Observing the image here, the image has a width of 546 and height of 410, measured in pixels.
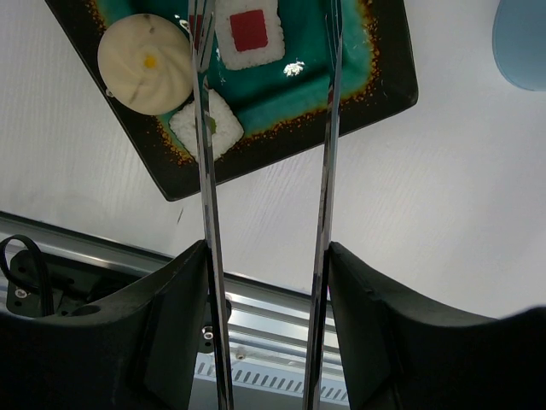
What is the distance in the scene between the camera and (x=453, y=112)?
0.897 feet

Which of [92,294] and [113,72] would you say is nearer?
[113,72]

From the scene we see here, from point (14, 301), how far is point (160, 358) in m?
0.308

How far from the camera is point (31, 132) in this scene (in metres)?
0.250

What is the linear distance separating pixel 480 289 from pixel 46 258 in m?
0.437

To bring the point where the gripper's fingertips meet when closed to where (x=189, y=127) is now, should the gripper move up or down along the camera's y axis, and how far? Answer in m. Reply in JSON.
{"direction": "up", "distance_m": 0.074}

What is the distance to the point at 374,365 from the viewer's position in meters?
0.082

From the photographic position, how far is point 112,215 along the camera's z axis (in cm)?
28.5

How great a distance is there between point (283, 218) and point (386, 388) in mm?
229

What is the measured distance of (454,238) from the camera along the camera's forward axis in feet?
1.080

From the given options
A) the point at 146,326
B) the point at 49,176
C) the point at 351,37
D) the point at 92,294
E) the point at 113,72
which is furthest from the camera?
the point at 92,294

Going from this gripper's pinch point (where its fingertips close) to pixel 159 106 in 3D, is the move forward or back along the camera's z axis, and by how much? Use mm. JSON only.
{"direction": "forward", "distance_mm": 61}

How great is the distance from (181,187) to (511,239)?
328 mm

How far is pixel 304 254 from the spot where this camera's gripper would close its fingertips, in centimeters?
17.6

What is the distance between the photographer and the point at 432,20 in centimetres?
24.2

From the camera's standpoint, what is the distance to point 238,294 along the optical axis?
13.05 inches

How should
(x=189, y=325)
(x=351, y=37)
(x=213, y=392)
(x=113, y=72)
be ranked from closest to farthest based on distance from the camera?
(x=189, y=325) → (x=113, y=72) → (x=351, y=37) → (x=213, y=392)

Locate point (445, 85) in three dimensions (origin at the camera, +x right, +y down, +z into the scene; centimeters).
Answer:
(13.7, -9.8, 26.3)

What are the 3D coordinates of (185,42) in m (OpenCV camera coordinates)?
(-0.056, -0.104, 0.207)

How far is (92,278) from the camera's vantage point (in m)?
0.300

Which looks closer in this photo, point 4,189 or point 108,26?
point 108,26

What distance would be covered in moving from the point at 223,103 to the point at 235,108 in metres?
0.022

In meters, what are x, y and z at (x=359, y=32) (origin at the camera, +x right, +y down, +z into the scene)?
(0.058, -0.120, 0.226)

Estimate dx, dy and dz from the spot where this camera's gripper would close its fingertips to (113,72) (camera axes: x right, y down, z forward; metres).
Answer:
(-0.093, -0.100, 0.046)

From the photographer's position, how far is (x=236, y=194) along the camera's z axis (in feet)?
0.942

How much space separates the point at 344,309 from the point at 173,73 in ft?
0.554

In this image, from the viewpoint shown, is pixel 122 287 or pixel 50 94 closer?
pixel 50 94
